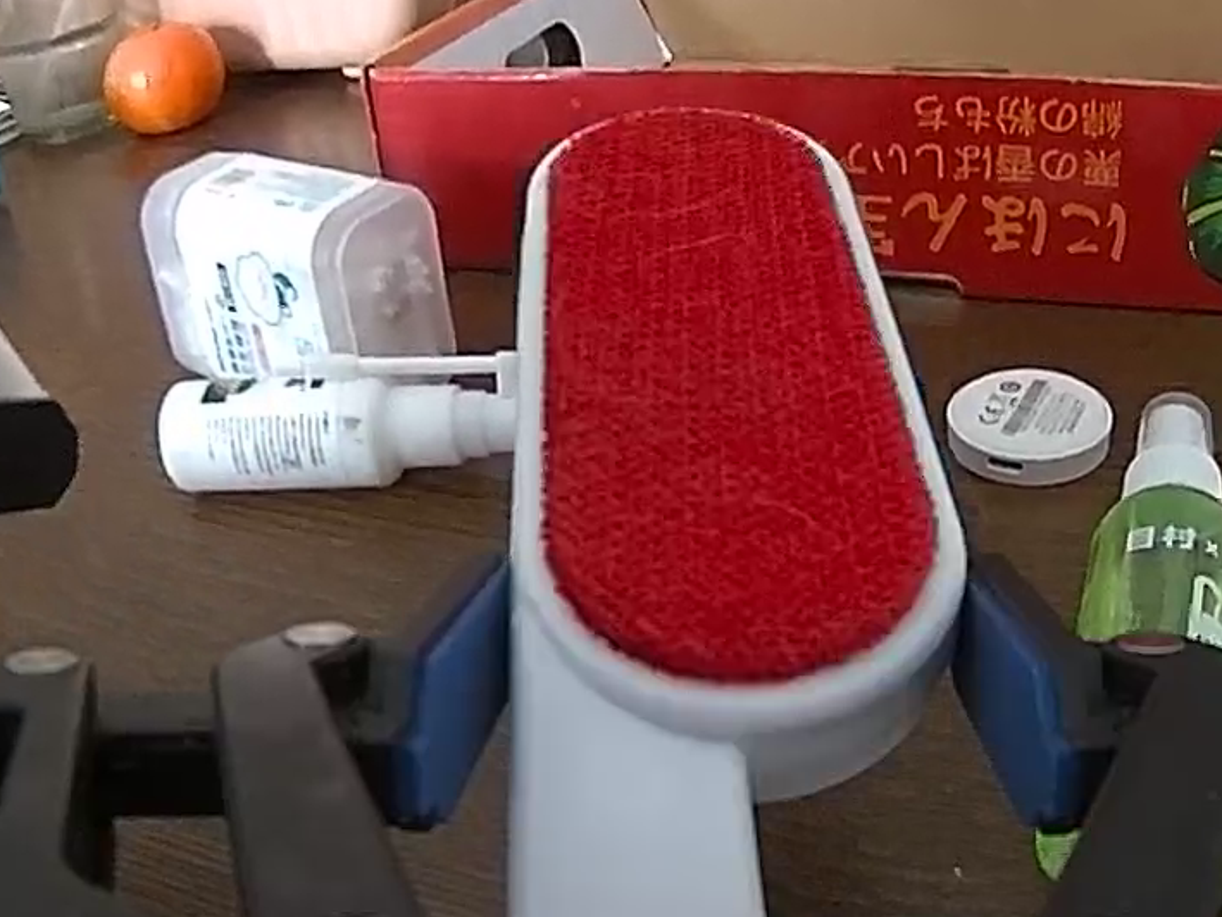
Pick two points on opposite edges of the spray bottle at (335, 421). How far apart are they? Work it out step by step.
True size ≈ 3.2 cm
Endpoints: (334, 359), (338, 490)
Apparent size = √((338 - 334)² + (490 - 359)²) = 131 px
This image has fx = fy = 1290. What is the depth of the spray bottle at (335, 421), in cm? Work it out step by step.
Depth = focal length · true size / apparent size = 1290 · 3.2 / 131 = 31.5 cm
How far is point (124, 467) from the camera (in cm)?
32.8
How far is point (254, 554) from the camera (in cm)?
29.0
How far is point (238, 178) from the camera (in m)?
0.337
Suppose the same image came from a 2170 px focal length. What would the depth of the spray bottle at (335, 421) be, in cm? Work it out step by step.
Depth = focal length · true size / apparent size = 2170 · 3.2 / 131 = 53.0 cm
